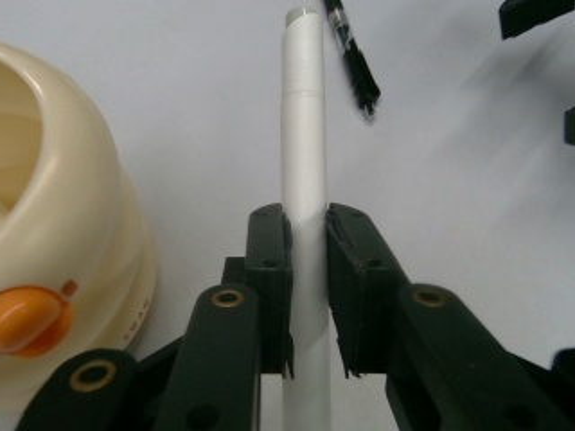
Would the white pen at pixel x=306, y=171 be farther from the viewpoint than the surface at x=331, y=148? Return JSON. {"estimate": false}
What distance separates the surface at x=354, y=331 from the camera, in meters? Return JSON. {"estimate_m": 0.074}
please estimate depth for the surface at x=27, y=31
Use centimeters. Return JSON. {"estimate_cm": 23.9}
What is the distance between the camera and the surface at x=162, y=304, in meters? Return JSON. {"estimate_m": 0.174}
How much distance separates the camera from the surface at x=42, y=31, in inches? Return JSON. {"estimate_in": 9.5}
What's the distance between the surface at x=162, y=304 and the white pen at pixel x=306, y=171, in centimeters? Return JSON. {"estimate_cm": 11.4}
